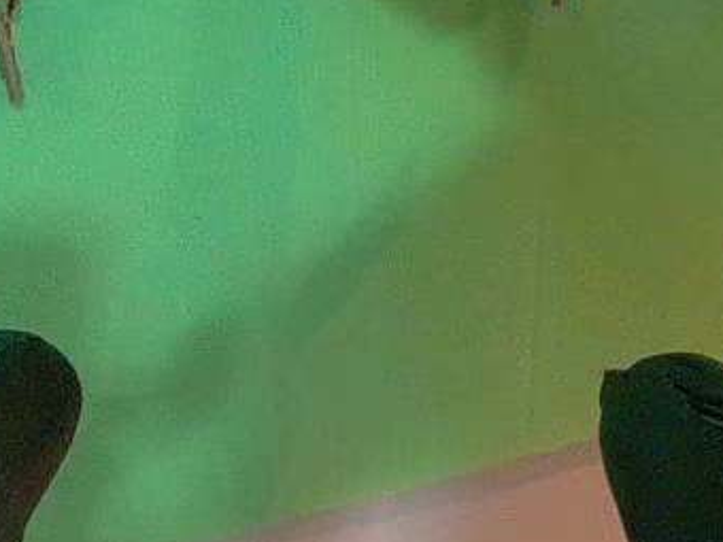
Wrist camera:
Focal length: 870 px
### Measure the straight-line distance from the spot at pixel (407, 298) to the spot at pixel (530, 137). I need it in meters. Digits only.
0.078

### How long would a straight line from the spot at pixel (398, 137) to the spot at pixel (9, 202) be (meters)? Digits only.
0.138

### Using depth, how far is the spot at pixel (24, 466) from the spot at pixel (30, 260) (meters)? Digits only.
0.216

